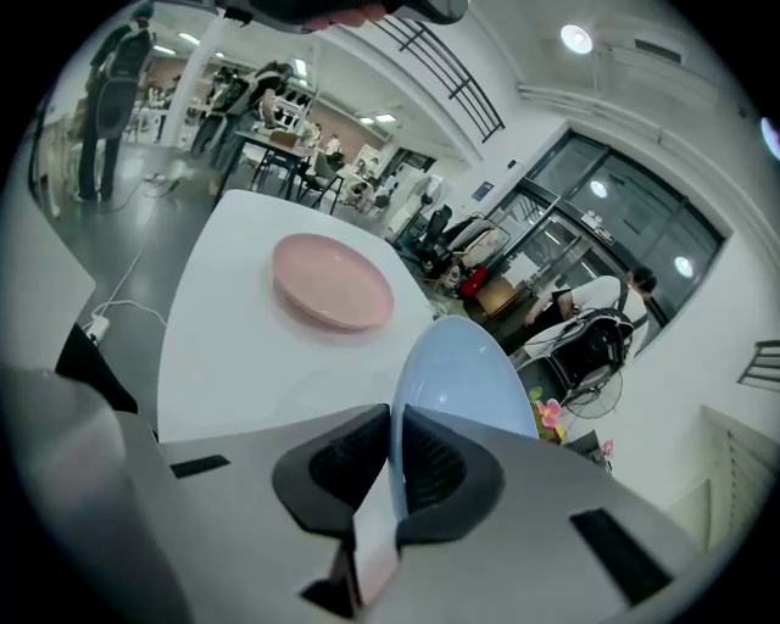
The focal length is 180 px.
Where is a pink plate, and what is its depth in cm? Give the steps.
Pixel: (332, 282)
Endpoints: (273, 253), (392, 313)
Apparent size = sqrt((392 - 273)^2 + (313 - 253)^2) = 133 px
Real size ≈ 24.2 cm
Distance = focal length * real size / apparent size = 180 * 24.2 / 133 = 32.8 cm
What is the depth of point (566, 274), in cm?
242.0
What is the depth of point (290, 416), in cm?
17.4
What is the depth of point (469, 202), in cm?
365.2
